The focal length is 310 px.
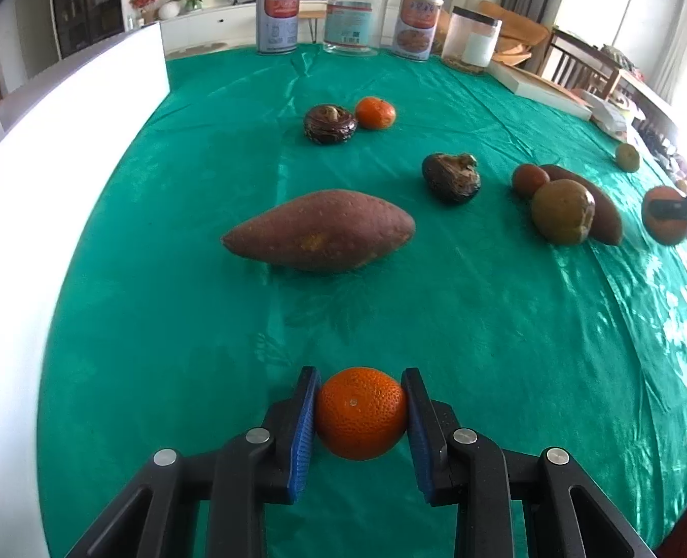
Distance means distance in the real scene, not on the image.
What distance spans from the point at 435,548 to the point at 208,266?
0.172 metres

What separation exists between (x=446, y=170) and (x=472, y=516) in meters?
0.185

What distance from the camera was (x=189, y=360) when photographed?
12.6cm

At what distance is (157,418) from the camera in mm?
109

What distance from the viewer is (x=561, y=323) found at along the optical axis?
15.4cm

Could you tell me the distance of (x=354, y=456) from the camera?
0.091 metres

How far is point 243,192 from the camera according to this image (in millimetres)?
188

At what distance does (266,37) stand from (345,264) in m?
0.422

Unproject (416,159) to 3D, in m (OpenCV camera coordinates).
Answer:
(0.056, -0.093, 0.226)

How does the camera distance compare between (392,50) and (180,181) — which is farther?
(392,50)

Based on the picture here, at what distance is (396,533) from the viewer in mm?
92

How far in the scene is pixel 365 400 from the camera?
3.66 inches

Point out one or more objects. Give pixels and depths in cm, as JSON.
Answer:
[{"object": "small round orange tangerine", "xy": [361, 412], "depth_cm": 9.1}]

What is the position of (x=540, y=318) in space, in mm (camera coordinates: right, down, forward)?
(113, 22, 154)

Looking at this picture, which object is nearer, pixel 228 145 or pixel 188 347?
pixel 188 347

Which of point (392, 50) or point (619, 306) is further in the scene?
point (392, 50)

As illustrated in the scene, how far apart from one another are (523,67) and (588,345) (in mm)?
2739

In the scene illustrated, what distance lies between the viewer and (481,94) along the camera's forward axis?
0.355 m
